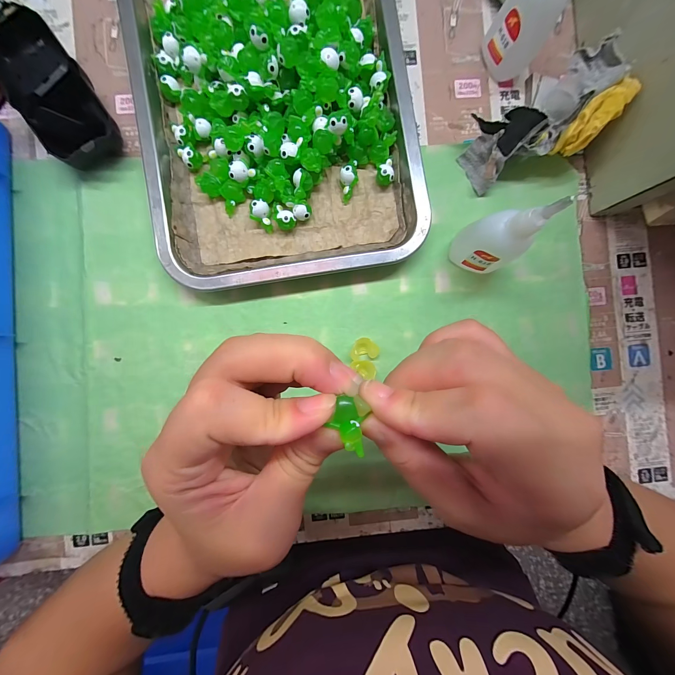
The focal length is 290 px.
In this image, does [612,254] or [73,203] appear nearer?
[73,203]

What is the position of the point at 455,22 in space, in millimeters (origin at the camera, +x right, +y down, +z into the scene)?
(103, -275, 250)

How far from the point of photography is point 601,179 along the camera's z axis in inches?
9.56

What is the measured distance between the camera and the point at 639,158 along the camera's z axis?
21.5 centimetres

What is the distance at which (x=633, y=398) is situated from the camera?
249 millimetres

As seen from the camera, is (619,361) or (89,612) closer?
(89,612)

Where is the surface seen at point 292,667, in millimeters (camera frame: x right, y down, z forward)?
(-23, 165, 143)

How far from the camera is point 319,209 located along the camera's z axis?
0.239m

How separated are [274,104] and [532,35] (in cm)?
20.3

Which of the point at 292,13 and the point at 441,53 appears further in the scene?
the point at 441,53

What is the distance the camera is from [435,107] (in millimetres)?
248

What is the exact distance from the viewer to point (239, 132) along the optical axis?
0.211 m

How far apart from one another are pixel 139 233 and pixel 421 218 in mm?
227

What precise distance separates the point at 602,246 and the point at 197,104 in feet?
1.172

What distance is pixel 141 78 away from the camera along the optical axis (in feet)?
0.706

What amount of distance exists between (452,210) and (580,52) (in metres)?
0.128

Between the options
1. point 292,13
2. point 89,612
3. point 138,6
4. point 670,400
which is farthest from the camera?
point 670,400

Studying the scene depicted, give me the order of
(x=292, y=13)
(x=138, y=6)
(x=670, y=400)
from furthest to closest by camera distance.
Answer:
(x=670, y=400), (x=138, y=6), (x=292, y=13)

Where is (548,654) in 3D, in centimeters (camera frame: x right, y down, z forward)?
(10.0, 15.0, 13.6)

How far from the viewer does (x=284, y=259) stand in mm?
236

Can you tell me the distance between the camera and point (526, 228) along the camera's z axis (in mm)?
178

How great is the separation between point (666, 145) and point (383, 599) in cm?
35.4

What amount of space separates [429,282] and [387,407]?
17.3 centimetres
